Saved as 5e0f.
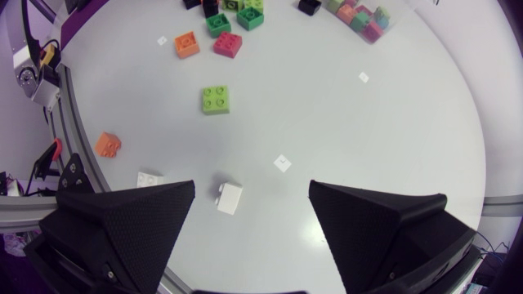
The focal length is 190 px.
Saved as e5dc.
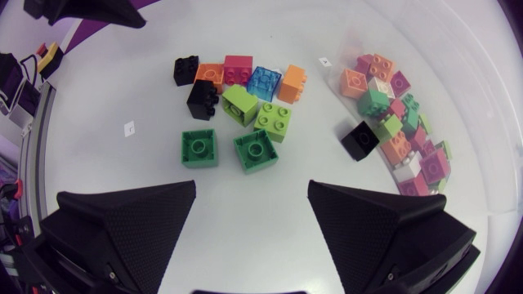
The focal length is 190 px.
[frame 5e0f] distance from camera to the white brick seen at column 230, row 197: 0.194 m
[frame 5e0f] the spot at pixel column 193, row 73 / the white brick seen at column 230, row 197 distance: 0.180 m
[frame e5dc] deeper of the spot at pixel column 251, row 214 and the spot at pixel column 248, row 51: the spot at pixel column 248, row 51
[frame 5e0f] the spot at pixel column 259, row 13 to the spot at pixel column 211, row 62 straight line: 0.112 m
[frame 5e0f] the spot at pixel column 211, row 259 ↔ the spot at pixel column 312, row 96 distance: 0.264 m
